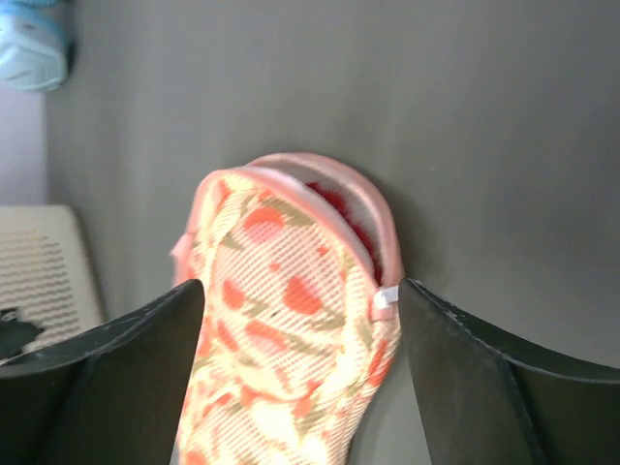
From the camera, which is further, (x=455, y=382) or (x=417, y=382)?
(x=417, y=382)

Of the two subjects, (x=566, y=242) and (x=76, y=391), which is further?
(x=566, y=242)

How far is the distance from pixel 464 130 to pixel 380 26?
73mm

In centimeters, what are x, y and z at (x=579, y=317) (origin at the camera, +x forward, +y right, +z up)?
(15.6, 11.2, -3.4)

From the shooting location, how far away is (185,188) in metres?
0.338

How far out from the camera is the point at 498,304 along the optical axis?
0.177 m

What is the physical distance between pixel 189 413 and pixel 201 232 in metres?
0.145

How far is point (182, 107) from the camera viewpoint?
32.5cm

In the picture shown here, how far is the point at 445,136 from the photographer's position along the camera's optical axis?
0.183m

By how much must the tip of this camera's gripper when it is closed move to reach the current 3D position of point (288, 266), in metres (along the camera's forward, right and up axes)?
(0.061, -0.008, 0.003)

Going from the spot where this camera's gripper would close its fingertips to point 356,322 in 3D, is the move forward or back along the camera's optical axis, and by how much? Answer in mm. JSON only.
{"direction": "forward", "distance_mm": 42}

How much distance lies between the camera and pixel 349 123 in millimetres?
218

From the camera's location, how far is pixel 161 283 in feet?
1.279

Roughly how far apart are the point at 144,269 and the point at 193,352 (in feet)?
1.013

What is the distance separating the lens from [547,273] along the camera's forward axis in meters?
0.162

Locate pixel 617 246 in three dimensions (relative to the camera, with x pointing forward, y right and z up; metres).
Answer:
(0.145, 0.119, -0.004)

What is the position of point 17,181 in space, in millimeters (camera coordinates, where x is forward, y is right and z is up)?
(630, -491, 91)

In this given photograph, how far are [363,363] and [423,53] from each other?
0.520 feet

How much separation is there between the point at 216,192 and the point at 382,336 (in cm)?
14.9

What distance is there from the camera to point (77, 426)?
6.6 centimetres

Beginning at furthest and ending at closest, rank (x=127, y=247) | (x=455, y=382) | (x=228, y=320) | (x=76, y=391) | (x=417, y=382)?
(x=127, y=247) → (x=228, y=320) → (x=417, y=382) → (x=455, y=382) → (x=76, y=391)

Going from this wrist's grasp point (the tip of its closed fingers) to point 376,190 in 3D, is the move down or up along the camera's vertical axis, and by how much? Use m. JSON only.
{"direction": "up", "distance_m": 0.045}

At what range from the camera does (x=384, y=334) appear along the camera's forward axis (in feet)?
0.621

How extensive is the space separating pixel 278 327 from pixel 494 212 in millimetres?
127

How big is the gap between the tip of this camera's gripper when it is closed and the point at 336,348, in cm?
6.9

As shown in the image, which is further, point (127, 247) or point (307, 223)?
point (127, 247)

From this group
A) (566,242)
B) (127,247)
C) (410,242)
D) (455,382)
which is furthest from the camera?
(127,247)
